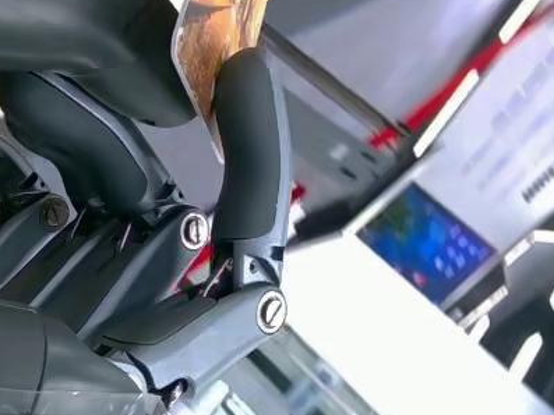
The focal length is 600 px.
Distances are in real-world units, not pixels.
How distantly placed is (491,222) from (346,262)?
12.847ft

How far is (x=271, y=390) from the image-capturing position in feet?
12.309

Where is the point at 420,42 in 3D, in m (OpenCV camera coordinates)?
(1.132, -1.319, 4.836)

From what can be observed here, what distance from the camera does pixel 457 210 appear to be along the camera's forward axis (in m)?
7.249

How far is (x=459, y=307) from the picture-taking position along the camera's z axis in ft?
21.773

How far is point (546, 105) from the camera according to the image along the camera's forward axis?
6304mm

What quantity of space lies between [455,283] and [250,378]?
11.919 ft

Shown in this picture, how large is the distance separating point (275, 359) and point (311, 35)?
6.128 ft

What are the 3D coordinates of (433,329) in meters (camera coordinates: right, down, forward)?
(0.908, 0.716, 3.637)

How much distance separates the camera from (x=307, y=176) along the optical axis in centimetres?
157.3

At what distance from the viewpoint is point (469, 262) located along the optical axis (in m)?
6.914

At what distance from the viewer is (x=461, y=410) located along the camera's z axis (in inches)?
133.18

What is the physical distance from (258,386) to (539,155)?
4288mm

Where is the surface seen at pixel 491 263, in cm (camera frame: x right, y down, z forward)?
(236.8, 62.3, 689.7)

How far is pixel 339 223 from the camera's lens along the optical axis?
1.426 metres

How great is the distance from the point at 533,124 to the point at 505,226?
1.212 metres

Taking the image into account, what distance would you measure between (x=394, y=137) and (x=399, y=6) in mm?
2188

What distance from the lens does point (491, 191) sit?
6935mm
